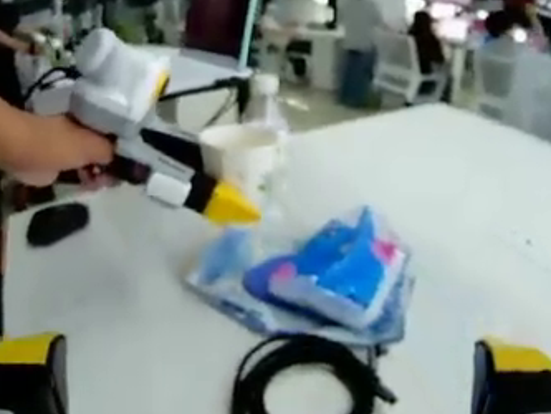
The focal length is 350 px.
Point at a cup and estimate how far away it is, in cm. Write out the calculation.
Position in the image: (242, 153)
Opposite edges: (204, 164), (278, 164)
Size in the image = 278 − 204 = 74 px
Real size ≈ 6.2 cm
Distance = focal length × real size / size in the image = 350 × 6.2 / 74 = 29.3 cm
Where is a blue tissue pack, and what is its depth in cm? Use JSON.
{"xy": [338, 285], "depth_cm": 29.1}
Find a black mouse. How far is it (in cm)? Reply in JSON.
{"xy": [52, 224], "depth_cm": 40.9}
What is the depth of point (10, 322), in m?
0.278
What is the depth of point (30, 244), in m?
0.398
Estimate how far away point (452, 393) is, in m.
0.218
